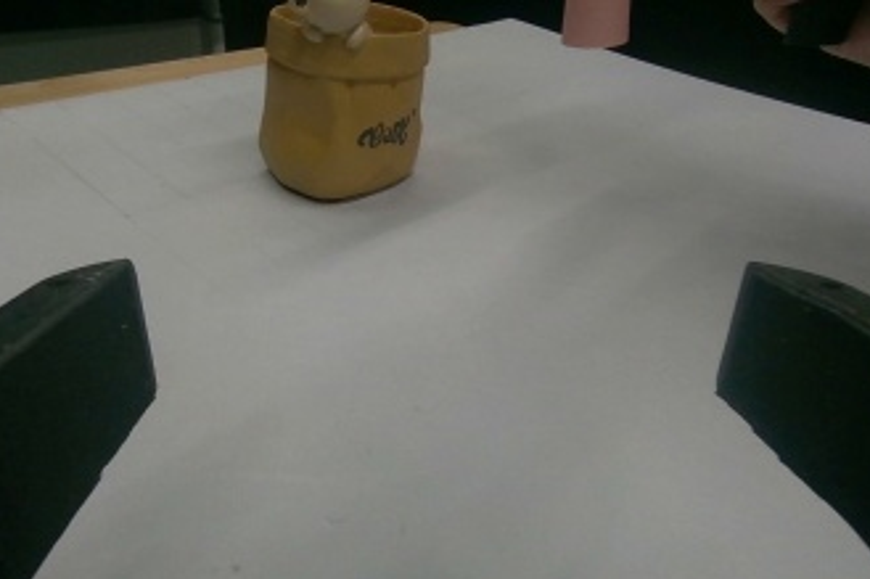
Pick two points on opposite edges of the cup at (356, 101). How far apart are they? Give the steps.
Actual size ≈ 7.4 cm
Endpoints: (264, 95), (418, 105)
Size in the image = sqrt((418 - 264)^2 + (105 - 95)^2) = 154 px
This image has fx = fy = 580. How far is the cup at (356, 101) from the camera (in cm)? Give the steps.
Depth = focal length * actual size / size in the image = 580 * 7.4 / 154 = 27.9 cm
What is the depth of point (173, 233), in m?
0.25
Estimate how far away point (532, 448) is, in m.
0.18
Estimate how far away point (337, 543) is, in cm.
15.0
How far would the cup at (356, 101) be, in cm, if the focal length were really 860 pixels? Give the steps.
Depth = focal length * actual size / size in the image = 860 * 7.4 / 154 = 41.3 cm
